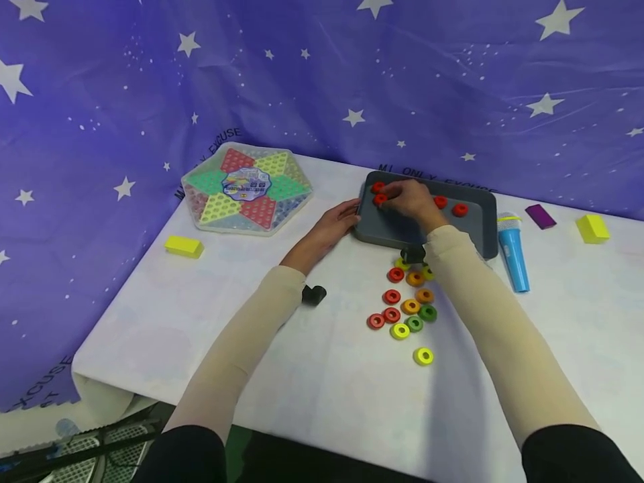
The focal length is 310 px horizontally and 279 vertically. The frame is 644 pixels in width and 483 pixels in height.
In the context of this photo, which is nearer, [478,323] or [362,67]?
[478,323]

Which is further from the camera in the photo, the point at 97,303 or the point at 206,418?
the point at 97,303

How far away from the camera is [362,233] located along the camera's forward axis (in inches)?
23.85

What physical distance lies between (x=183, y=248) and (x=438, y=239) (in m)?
0.44

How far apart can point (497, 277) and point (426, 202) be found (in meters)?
0.18

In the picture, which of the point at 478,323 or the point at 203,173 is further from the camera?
the point at 203,173

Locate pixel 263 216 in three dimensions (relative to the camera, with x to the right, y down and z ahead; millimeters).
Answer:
(-120, -56, 621)

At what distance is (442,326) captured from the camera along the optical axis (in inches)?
20.47

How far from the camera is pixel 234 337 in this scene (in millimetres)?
398

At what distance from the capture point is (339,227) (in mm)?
545

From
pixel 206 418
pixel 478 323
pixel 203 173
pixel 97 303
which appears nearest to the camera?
pixel 206 418

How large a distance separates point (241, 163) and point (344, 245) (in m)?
0.32

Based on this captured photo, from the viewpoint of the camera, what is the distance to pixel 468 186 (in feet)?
2.30

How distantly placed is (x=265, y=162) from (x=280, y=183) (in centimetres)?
7.6

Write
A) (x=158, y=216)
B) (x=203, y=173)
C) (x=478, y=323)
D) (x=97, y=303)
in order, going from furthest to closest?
(x=203, y=173) > (x=158, y=216) > (x=97, y=303) > (x=478, y=323)

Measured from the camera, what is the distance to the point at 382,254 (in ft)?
1.96

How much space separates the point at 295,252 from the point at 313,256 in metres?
0.04

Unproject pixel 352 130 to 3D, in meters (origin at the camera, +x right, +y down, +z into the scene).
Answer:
(0.065, -0.265, 0.658)

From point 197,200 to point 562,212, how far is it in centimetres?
76.6

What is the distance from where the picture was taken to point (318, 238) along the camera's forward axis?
0.52 metres

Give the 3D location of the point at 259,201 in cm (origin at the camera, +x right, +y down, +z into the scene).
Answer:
(-13.1, -9.4, 64.2)

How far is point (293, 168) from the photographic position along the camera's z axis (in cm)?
69.2

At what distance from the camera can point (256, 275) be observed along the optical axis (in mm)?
575
